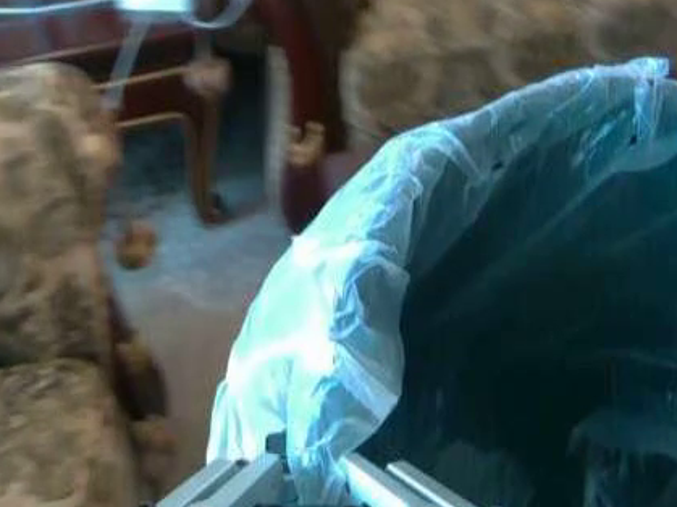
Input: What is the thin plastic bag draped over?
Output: It is draped over the rim of a large round bin.
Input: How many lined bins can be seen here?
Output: There is one lined bin in view.
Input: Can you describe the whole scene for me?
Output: A gripper is at the edge of a large bin lined with a thin, pale bluish plastic bag. Behind it, out of focus, are brown patterned upholstered seats and dark reddish wooden furniture with gold-coloured trim. The floor between them looks greyish.
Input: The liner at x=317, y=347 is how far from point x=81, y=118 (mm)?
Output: 753 mm.
